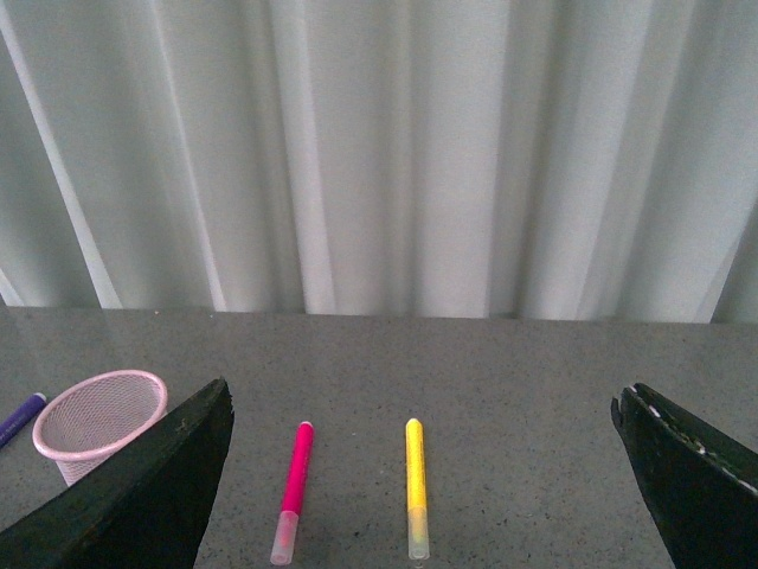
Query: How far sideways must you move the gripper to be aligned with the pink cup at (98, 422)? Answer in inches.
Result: Left by 9.3 inches
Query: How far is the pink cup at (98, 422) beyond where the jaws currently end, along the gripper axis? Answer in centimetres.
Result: Roughly 19.9 centimetres
